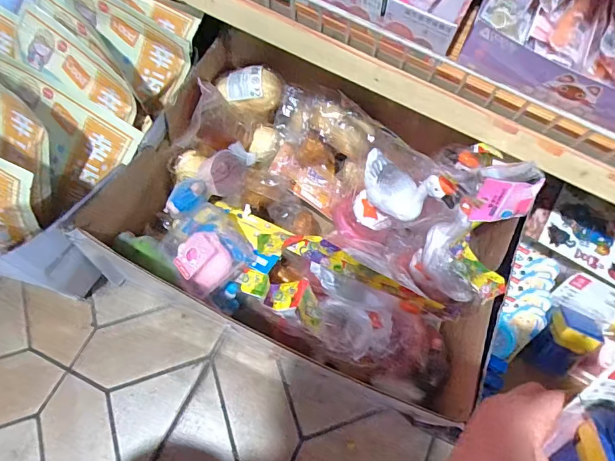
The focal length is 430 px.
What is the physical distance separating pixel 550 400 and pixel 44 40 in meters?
0.56

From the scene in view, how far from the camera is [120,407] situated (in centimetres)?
52.2

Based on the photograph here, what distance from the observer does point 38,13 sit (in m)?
0.45

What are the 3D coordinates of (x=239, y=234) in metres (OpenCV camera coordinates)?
(-0.081, 0.005, 0.516)

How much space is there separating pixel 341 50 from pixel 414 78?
80 millimetres

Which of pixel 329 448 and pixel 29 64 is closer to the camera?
pixel 29 64

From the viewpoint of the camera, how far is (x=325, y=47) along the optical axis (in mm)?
436

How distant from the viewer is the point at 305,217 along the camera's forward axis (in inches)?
22.04

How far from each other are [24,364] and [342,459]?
407 millimetres

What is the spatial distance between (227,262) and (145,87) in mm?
227

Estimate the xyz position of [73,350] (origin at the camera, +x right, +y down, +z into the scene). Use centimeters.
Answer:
(-29.0, 14.9, 53.1)

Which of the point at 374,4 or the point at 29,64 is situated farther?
the point at 29,64

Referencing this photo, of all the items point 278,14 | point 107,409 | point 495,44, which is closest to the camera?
point 495,44

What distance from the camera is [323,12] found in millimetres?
415

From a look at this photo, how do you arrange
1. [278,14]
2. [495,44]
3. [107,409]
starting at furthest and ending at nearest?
1. [107,409]
2. [278,14]
3. [495,44]

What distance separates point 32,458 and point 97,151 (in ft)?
1.20

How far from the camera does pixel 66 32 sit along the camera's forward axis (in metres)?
0.45

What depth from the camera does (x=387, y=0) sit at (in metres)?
0.38

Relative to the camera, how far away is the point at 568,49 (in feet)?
1.26

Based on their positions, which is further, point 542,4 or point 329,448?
point 329,448

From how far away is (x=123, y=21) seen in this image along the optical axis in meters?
0.48

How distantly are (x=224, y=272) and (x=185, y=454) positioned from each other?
0.746 ft

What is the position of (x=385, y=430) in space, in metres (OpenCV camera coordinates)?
(0.096, 0.246, 0.528)
